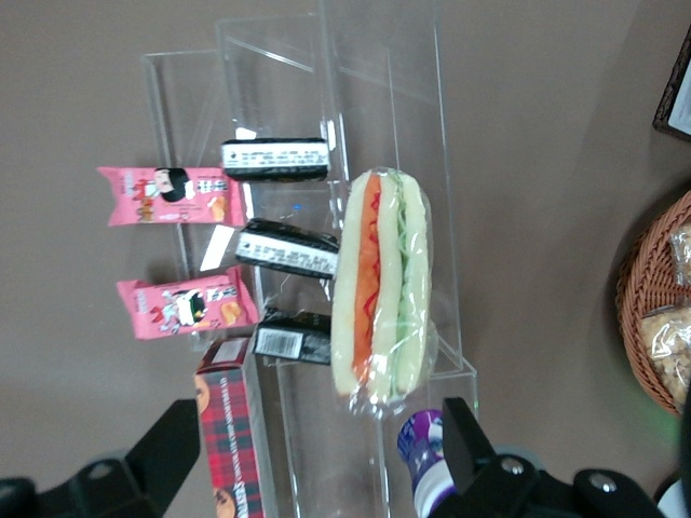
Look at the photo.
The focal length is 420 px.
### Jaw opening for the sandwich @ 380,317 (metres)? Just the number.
0.054

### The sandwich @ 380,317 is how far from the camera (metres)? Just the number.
0.223

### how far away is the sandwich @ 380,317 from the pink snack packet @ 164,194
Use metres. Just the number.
0.241

